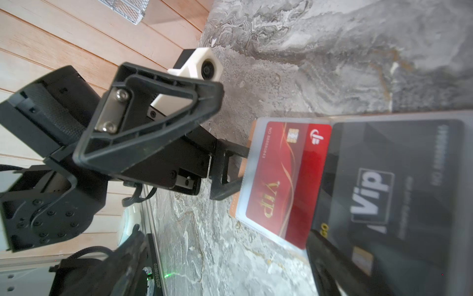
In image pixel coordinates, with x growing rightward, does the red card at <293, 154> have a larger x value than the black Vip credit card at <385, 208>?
No.
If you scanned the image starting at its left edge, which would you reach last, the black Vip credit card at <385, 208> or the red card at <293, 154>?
The black Vip credit card.
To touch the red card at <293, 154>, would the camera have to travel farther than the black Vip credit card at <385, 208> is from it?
Yes.
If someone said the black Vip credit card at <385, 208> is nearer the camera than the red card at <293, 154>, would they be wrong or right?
Right.
